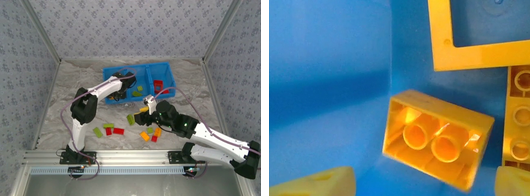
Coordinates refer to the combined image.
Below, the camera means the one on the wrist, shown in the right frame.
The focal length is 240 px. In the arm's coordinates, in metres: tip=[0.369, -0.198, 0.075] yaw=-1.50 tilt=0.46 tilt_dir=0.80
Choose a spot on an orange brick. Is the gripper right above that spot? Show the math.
Orange brick: at (436, 139)
Where the gripper would land: (438, 159)
Error right in the image ≈ -0.002 m
Error up in the image ≈ 0.009 m
Image right, in the arm's axes = (cos(yaw), sin(yaw)) = (cos(-1.50), sin(-1.50)) = (0.071, -0.997)
Image up, in the arm's axes = (-sin(yaw), cos(yaw)) = (0.997, 0.071)
Move = error right × image right + error up × image up = -0.002 × (0.071, -0.997) + 0.009 × (0.997, 0.071) = (0.009, 0.003) m
Target = tip + move = (0.369, -0.198) + (0.009, 0.003) = (0.378, -0.195) m
Distance to move = √(0.009² + 0.003²) = 0.009 m
Lined up (within 0.02 m)? 0.009 < 0.02, so yes
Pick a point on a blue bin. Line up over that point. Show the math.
Blue bin: at (305, 67)
Where the gripper would land: (438, 159)
Error right in the image ≈ -0.043 m
Error up in the image ≈ 0.044 m
Image right, in the arm's axes = (cos(yaw), sin(yaw)) = (cos(-1.50), sin(-1.50)) = (0.071, -0.997)
Image up, in the arm's axes = (-sin(yaw), cos(yaw)) = (0.997, 0.071)
Move = error right × image right + error up × image up = -0.043 × (0.071, -0.997) + 0.044 × (0.997, 0.071) = (0.041, 0.046) m
Target = tip + move = (0.369, -0.198) + (0.041, 0.046) = (0.410, -0.152) m
Distance to move = √(0.041² + 0.046²) = 0.062 m
Lined up before the move (within 0.02 m)? 0.062 ≥ 0.02, so no
